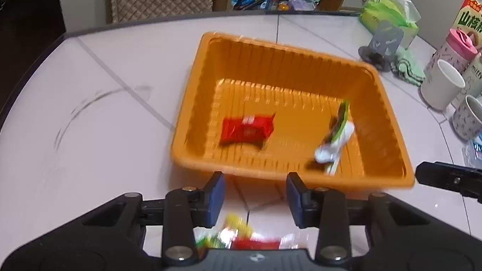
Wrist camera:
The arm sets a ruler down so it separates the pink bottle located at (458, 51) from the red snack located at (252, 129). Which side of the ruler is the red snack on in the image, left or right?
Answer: Left.
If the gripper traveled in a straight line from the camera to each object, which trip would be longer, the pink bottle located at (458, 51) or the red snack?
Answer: The pink bottle.
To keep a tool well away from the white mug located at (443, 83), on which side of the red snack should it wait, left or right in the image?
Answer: Left.
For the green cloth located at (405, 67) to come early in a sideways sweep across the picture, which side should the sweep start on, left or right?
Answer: Right.
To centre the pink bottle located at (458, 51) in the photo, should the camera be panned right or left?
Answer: Right.
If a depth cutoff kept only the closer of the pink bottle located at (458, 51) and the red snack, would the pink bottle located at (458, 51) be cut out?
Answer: Yes.
